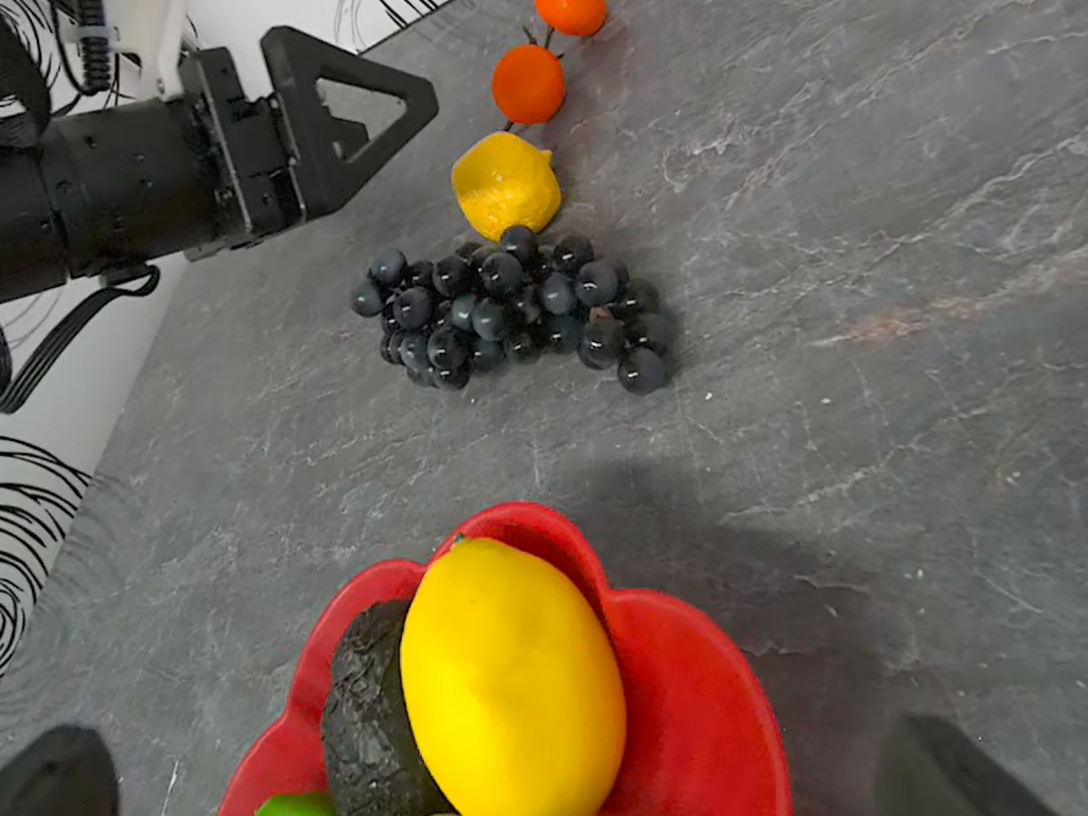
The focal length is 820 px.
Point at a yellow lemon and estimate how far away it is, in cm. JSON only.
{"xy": [514, 690], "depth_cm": 24.0}
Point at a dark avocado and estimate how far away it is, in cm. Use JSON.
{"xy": [384, 788], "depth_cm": 27.4}
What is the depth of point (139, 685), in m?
0.521
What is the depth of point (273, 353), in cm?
60.8
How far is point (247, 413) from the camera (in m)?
0.591
